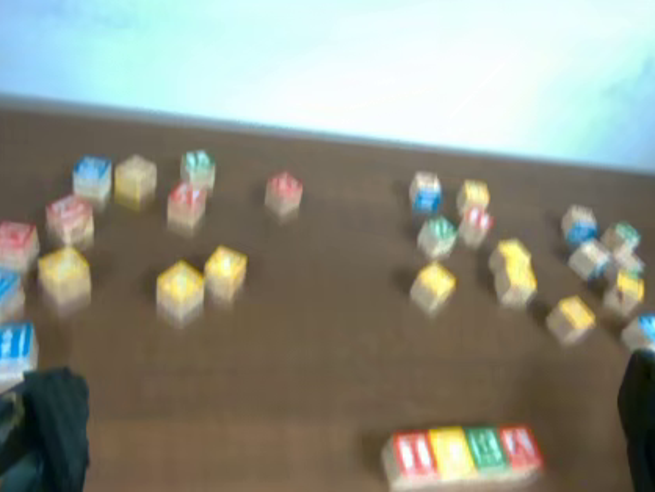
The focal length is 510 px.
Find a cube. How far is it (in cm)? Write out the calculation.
Pixel: (572, 318)
Opposite edges: (555, 335), (585, 305)
Size in the image = sqrt((585 - 555)**2 + (335 - 305)**2) = 42 px
Physical size ~ 4.6 cm
Depth = focal length * physical size / size in the image = 510 * 4.6 / 42 = 55.9 cm
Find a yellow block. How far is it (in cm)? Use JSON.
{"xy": [450, 445], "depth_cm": 40.0}
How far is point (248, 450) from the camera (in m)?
0.382
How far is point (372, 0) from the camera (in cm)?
62.6
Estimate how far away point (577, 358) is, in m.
0.532
